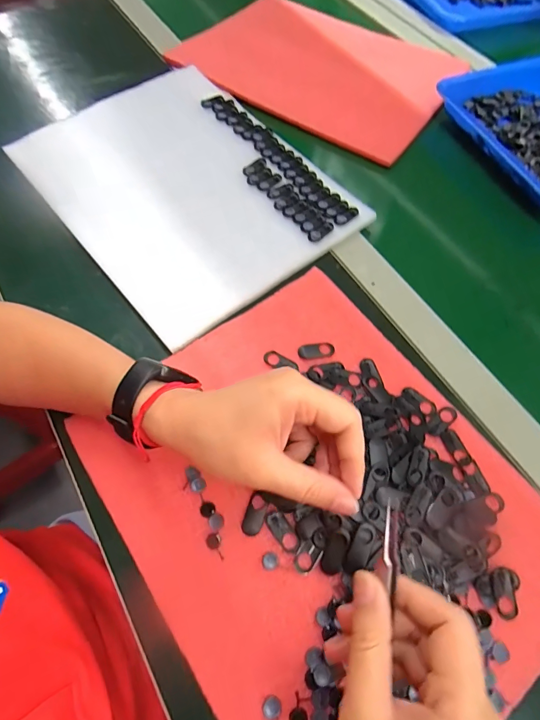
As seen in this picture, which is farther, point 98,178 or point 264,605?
point 98,178

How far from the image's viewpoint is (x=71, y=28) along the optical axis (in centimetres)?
66.1

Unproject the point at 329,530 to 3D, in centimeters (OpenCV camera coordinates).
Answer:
(4.2, 12.0, 26.3)

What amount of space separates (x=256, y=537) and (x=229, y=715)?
0.10 metres

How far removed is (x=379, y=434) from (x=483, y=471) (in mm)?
86

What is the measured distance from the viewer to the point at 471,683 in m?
0.15

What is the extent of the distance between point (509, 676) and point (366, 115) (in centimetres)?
67.2

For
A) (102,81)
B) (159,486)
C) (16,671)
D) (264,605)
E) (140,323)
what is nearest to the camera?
(16,671)

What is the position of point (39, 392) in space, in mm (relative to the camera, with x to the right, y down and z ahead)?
(-169, 25, 297)

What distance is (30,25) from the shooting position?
2.174 feet

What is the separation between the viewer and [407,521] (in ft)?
0.87

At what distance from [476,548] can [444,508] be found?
3.3 cm

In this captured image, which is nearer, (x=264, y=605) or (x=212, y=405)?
(x=212, y=405)

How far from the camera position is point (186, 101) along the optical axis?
49.8 centimetres

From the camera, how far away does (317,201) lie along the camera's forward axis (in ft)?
1.38

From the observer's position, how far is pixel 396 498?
271 mm

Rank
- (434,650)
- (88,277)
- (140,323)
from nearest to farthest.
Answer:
(434,650) < (140,323) < (88,277)

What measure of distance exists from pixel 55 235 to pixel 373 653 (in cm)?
45.0

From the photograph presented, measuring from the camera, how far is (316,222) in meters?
0.41

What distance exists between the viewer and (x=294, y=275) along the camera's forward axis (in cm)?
38.1

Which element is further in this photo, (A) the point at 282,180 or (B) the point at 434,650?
(A) the point at 282,180

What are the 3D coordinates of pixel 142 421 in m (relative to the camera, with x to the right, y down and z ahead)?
(-0.075, 0.037, 0.232)

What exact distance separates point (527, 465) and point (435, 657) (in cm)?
19.3
